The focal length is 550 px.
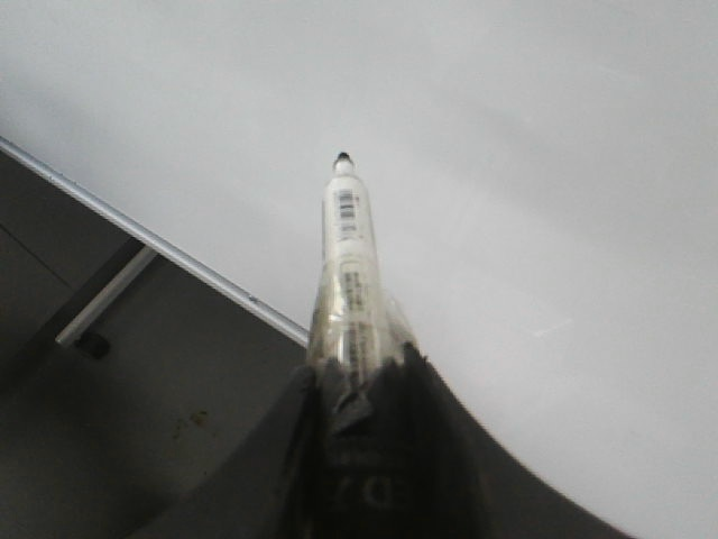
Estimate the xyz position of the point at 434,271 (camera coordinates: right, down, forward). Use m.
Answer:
(0.055, 0.010, 0.383)

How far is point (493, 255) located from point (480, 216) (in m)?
0.027

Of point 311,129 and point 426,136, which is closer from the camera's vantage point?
point 426,136

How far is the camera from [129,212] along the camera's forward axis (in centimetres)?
54.9

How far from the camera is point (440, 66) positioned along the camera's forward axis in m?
0.328

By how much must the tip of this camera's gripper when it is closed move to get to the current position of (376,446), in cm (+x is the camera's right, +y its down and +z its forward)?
(0.0, -0.2, -2.9)

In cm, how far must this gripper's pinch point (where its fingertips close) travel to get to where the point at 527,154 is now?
24.2

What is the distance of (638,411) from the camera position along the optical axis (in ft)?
1.110

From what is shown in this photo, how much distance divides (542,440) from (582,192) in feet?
0.588

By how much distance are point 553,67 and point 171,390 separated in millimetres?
1109

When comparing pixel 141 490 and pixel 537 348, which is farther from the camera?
pixel 141 490

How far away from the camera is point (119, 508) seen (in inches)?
42.61

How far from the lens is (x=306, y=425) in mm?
89

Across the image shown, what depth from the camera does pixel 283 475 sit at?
7.4 centimetres

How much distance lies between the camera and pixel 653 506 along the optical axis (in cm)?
35.5

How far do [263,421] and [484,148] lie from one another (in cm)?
27.5

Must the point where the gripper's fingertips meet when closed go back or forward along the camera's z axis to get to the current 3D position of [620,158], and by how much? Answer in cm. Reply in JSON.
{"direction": "forward", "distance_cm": 17.7}

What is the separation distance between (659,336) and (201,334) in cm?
108.3

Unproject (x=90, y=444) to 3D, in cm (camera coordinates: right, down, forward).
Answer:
(-54.8, 38.7, 115.2)

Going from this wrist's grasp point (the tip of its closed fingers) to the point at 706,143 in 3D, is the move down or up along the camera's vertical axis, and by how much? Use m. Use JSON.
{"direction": "up", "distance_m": 0.087}

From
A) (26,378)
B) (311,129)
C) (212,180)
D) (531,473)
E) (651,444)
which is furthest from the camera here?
(26,378)

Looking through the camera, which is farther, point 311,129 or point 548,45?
point 311,129

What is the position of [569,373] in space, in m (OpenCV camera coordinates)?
(0.137, 0.074, 0.355)

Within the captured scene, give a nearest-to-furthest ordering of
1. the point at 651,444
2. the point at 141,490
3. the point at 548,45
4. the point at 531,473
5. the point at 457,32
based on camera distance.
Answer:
1. the point at 531,473
2. the point at 548,45
3. the point at 457,32
4. the point at 651,444
5. the point at 141,490

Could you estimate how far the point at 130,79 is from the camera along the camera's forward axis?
472mm

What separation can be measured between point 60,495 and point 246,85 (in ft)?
3.402

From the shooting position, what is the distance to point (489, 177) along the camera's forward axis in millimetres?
337
